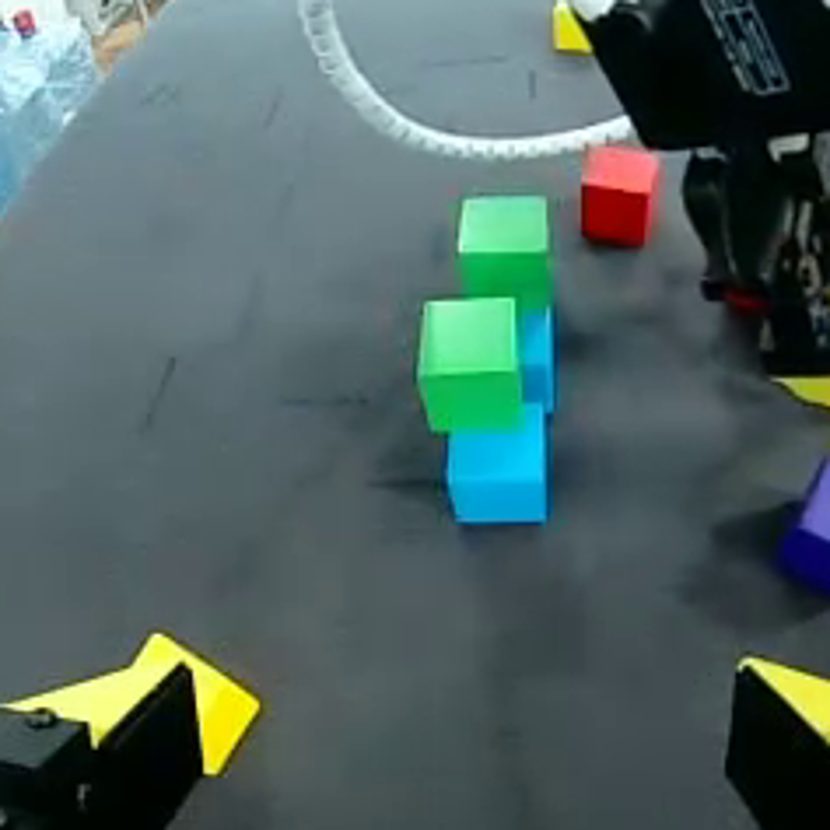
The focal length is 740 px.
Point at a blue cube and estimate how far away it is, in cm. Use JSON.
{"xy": [492, 471], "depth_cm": 22.8}
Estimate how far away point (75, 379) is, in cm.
31.5
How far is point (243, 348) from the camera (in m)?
0.31
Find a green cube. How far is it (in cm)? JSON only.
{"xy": [471, 334], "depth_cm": 22.3}
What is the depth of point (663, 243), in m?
0.32
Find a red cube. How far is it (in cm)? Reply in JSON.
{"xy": [618, 173], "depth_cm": 31.0}
